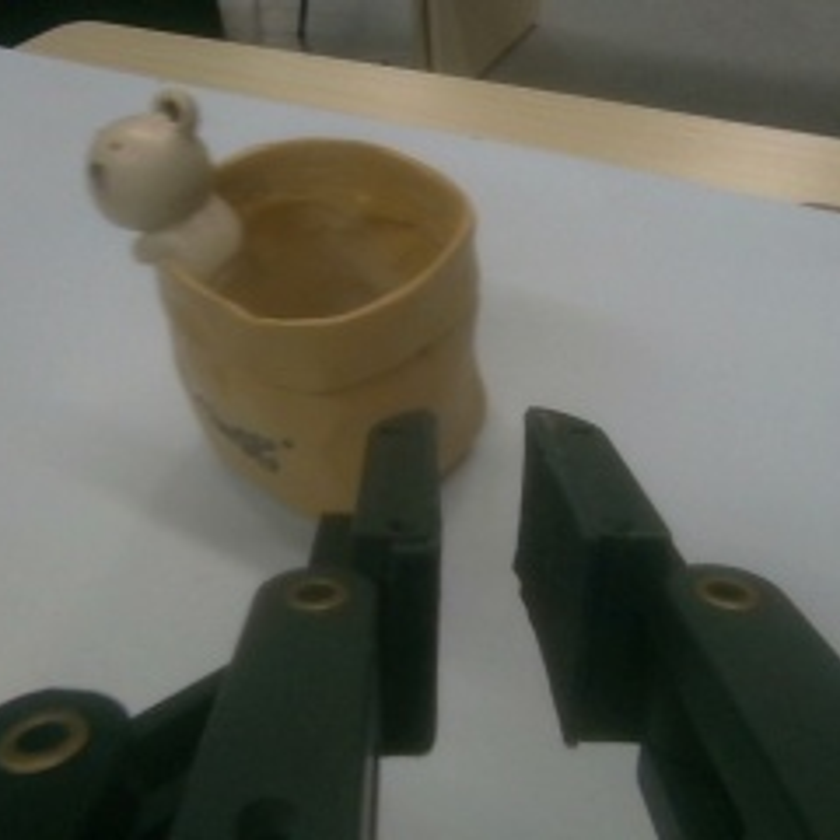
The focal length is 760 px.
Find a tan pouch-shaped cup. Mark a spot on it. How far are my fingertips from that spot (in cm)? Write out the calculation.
Where the fingertips would meet: pixel (472, 464), depth ≈ 11.2 cm
Tan pouch-shaped cup: pixel (323, 337), depth ≈ 15.7 cm
Ahead = object depth - fingertip depth = 15.7 - 11.2 = 4.5 cm
Right of the fingertips ≈ -2.7 cm
Down from the fingertips ≈ -2.4 cm
Distance = √(ahead² + right² + down²) = √(4.5² + (-2.7)² + (-2.4)²) = 5.8 cm
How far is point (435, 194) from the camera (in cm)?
18.8
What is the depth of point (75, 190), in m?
0.352
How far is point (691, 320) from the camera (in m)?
0.254
